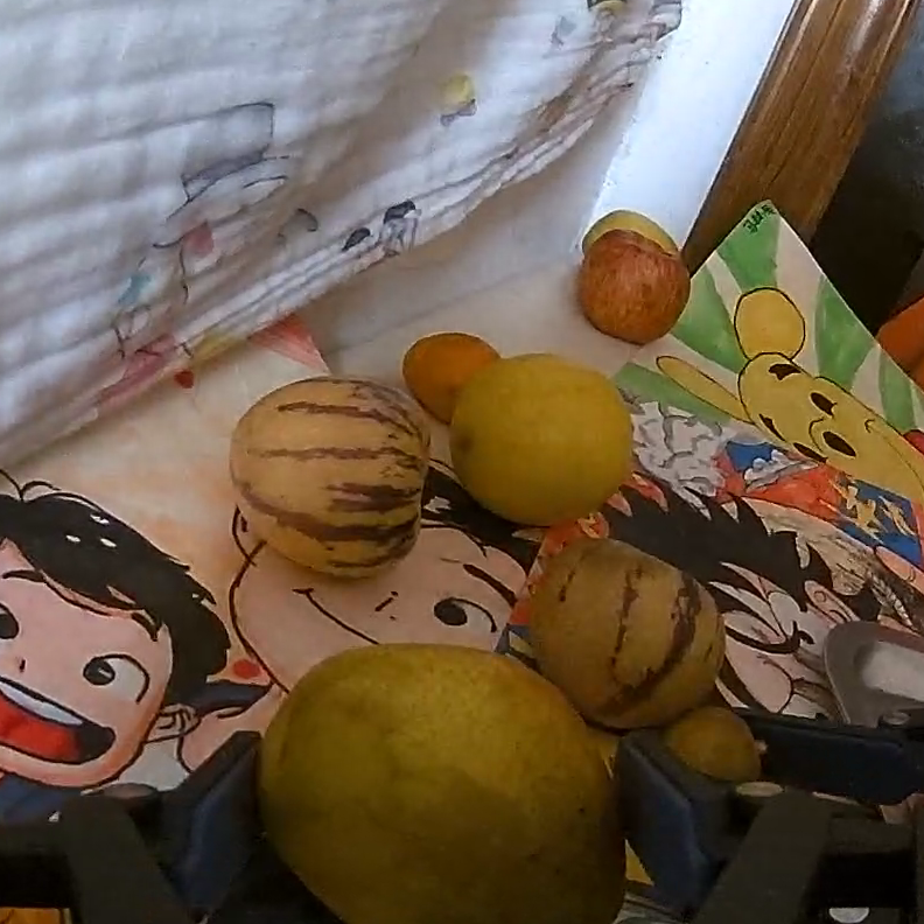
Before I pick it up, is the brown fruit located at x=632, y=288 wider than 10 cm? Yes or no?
no
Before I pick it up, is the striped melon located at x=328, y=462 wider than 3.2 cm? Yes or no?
yes
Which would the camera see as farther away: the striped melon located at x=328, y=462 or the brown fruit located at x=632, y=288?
brown fruit
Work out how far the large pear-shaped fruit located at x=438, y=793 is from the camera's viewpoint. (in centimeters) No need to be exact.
12
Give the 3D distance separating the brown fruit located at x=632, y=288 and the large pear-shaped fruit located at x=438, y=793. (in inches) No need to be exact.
15
